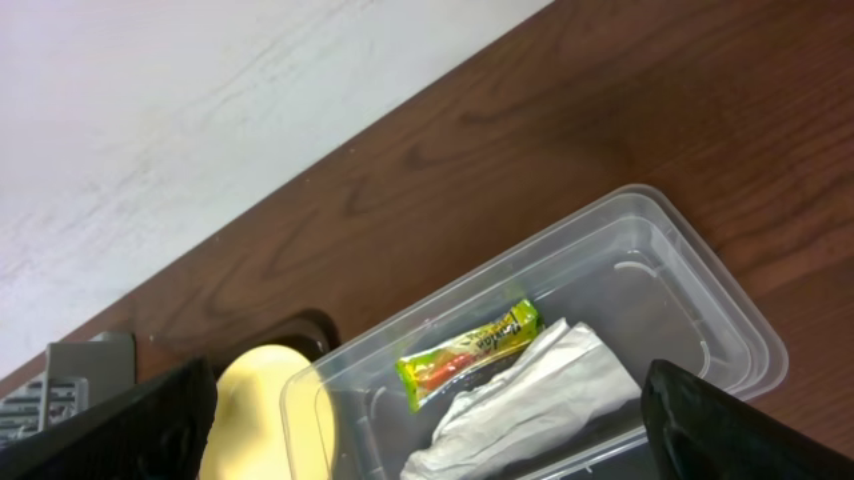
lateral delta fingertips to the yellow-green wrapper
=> The left/right gap between the gripper fingers and the yellow-green wrapper measures 10 millimetres right.
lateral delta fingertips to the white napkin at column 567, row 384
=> The left/right gap between the gripper fingers and the white napkin measures 106 millimetres right.
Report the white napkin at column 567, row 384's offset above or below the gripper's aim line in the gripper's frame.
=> The TCP, moving up or down in the tool frame to center on the white napkin at column 567, row 384, needs to go 161 millimetres down.
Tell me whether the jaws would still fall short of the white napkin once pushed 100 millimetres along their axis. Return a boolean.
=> True
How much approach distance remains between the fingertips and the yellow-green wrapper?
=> Looking down the gripper's axis, the fingertips are behind the yellow-green wrapper by 214 millimetres.
